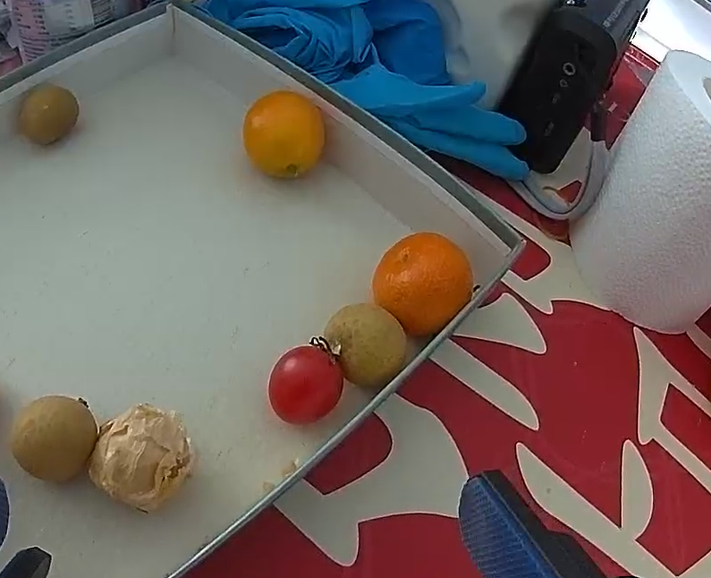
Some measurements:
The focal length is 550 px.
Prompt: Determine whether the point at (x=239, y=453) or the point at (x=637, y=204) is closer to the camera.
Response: The point at (x=239, y=453)

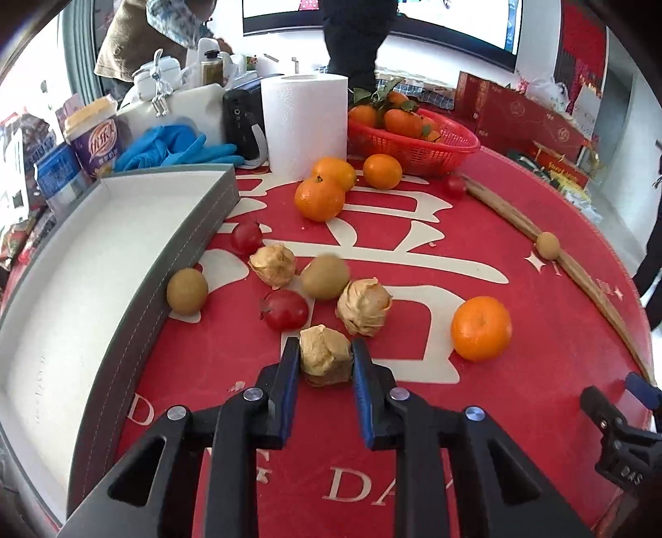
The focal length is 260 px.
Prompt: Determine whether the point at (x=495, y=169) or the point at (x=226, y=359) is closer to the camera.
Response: The point at (x=226, y=359)

